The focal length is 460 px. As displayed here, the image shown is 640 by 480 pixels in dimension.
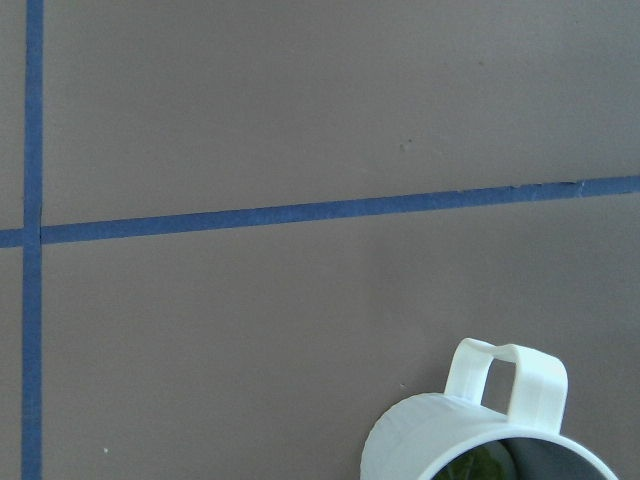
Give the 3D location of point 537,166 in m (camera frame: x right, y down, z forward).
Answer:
(0.124, -0.043, 0.265)

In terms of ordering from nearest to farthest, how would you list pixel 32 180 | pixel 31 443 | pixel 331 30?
pixel 31 443, pixel 32 180, pixel 331 30

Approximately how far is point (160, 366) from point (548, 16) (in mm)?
302

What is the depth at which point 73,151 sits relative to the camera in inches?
10.15

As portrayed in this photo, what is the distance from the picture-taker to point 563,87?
0.274 m

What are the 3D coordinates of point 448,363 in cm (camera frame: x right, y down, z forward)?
(6.8, 6.5, 24.7)

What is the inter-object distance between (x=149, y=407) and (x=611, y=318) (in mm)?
251

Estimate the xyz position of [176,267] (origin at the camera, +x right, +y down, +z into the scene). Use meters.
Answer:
(-0.077, 0.014, 0.250)

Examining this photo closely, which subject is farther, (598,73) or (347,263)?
(598,73)

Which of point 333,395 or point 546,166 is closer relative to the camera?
point 333,395

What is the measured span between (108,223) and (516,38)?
0.259 metres

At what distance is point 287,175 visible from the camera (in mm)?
260

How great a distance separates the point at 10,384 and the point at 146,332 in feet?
0.240

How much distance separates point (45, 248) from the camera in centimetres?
24.9

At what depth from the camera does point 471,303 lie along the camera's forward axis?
0.828 feet

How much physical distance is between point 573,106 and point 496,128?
49 mm

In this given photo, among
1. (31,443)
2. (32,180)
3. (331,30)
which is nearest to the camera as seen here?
(31,443)

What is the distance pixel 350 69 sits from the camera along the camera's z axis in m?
0.271

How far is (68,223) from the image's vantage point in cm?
25.2

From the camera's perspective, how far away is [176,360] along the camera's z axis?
0.243 m

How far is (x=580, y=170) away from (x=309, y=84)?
0.536ft

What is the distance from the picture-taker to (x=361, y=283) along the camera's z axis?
25.2 cm
